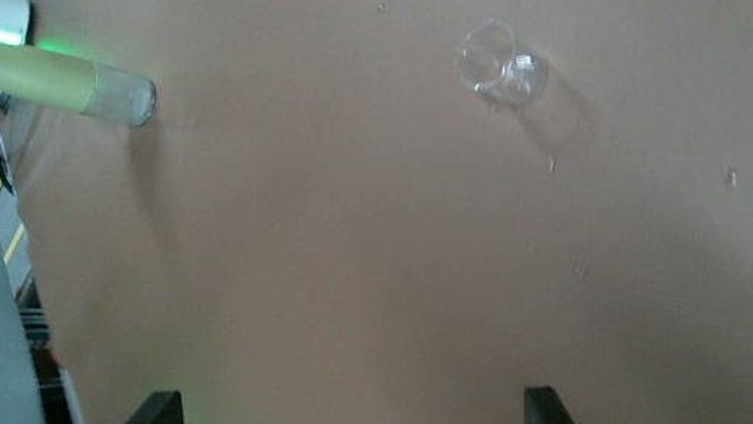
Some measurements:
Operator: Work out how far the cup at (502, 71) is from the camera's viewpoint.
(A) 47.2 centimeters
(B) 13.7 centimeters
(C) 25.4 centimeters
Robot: A
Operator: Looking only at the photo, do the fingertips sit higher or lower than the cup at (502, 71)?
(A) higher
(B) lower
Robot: B
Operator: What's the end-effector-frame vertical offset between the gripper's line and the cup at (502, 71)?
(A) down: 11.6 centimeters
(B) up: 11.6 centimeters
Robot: B
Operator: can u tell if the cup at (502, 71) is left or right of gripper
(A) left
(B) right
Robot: B
